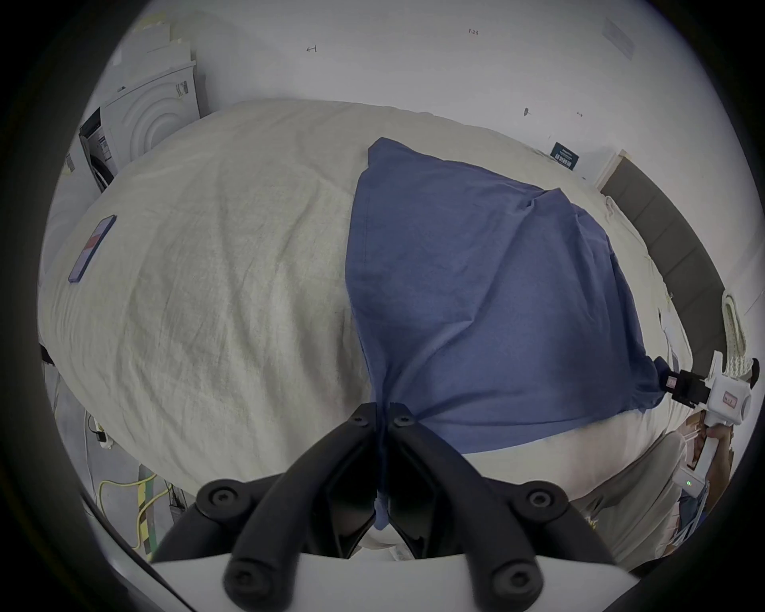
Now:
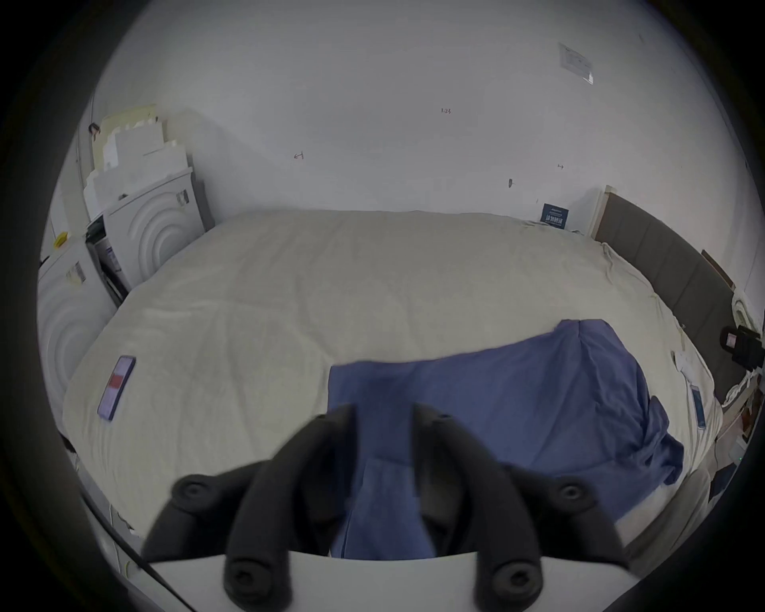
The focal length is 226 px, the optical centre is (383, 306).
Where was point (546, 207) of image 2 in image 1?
[558, 146]
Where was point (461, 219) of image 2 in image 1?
[471, 127]
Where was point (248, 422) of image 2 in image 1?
[225, 231]
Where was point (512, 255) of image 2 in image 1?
[516, 162]
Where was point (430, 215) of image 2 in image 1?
[439, 117]
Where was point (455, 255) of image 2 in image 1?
[461, 144]
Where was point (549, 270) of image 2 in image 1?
[551, 185]
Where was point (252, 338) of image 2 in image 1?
[244, 170]
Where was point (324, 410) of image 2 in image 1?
[313, 217]
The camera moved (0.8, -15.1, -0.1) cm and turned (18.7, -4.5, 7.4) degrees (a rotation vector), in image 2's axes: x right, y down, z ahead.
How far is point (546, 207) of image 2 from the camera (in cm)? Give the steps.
Same point in image 1: (558, 146)
Lens distortion: too large to triangulate
Depth ≈ 88.8 cm
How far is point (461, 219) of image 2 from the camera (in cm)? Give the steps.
Same point in image 1: (471, 127)
Lens distortion: too large to triangulate
Depth ≈ 83.8 cm
